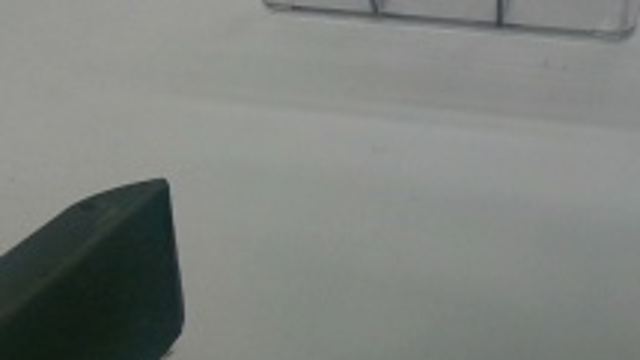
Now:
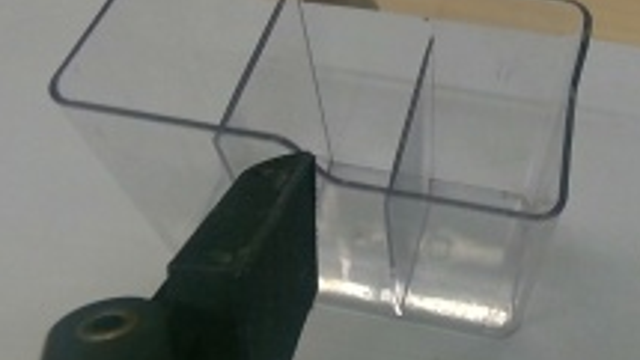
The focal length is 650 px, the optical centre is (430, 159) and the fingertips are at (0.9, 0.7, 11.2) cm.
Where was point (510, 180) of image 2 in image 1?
out of view
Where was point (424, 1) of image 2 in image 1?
out of view
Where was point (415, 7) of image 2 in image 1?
out of view
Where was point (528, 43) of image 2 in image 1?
out of view
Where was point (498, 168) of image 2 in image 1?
out of view
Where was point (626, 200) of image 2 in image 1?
out of view
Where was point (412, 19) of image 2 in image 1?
out of view
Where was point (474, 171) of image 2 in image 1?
out of view
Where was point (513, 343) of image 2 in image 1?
[630, 47]
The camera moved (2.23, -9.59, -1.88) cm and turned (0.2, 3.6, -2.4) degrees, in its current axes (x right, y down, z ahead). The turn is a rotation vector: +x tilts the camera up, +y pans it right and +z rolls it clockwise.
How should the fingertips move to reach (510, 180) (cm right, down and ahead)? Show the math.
In image 1: out of view, so can't triangulate
Estimated depth ≈ 25.6 cm
Right of the camera = (x - centre x) × depth / focal length = (510 - 430) × 25.6 / 650 = 3.2 cm
Down from the camera = (y - centre y) × depth / focal length = (180 - 159) × 25.6 / 650 = 0.8 cm
Offset = (right, down, depth) - fingertips = (3.2, 0.8, 25.6) - (0.9, 0.7, 11.2) = (2.3, 0.1, 14.4) cm
Would the fingertips close on that exact spot? no
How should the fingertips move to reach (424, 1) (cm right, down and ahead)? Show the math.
In image 1: out of view, so can't triangulate
Estimated depth ≈ 19.1 cm
Right of the camera = (x - centre x) × depth / focal length = (424 - 430) × 19.1 / 650 = -0.2 cm
Down from the camera = (y - centre y) × depth / focal length = (1 - 159) × 19.1 / 650 = -4.6 cm
Offset = (right, down, depth) - fingertips = (-0.2, -4.6, 19.1) - (0.9, 0.7, 11.2) = (-1.1, -5.3, 7.9) cm
Would the fingertips close on that exact spot? no
